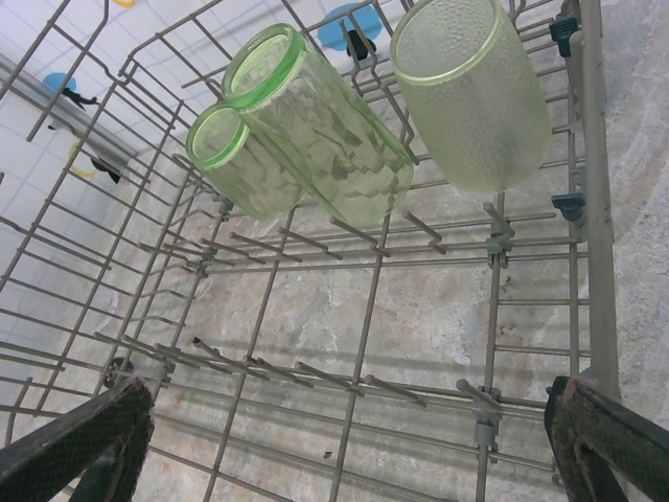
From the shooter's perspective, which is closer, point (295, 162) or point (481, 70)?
point (481, 70)

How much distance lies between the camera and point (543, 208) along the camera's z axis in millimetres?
300

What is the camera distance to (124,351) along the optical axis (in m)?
0.500

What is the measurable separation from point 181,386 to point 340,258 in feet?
0.630

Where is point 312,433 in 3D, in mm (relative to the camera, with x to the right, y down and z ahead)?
(-21, 142, 318)

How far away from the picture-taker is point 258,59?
0.828 feet

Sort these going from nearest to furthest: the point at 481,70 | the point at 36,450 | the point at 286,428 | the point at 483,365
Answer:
1. the point at 36,450
2. the point at 481,70
3. the point at 483,365
4. the point at 286,428

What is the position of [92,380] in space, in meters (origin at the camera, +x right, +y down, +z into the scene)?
(-0.316, 0.165, 0.520)

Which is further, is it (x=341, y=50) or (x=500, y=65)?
(x=341, y=50)

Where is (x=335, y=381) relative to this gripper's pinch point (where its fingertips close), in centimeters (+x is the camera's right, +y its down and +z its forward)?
(-0.4, 5.5, 19.0)

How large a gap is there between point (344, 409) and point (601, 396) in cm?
25.6

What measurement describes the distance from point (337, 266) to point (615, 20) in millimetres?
315

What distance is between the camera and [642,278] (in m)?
0.246

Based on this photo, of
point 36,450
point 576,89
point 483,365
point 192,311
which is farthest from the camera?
point 192,311

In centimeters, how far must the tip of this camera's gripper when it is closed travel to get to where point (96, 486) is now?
5.4

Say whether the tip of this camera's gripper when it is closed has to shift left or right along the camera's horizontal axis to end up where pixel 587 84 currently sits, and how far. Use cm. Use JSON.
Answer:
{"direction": "right", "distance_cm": 8.5}

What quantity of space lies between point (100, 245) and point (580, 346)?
0.726m

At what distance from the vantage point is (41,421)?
539 mm

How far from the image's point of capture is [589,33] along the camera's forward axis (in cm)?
15.0

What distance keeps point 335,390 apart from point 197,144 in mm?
236

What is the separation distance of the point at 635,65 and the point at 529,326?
0.740 ft

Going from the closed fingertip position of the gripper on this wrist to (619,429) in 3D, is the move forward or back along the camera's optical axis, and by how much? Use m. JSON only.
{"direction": "back", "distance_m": 0.026}

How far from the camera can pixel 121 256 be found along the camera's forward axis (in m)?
0.636

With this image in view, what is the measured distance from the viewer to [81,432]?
0.234ft

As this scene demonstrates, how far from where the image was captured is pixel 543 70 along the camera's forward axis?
1.164 feet

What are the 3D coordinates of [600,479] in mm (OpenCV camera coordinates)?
(51, 45, 79)

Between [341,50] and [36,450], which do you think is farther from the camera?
[341,50]
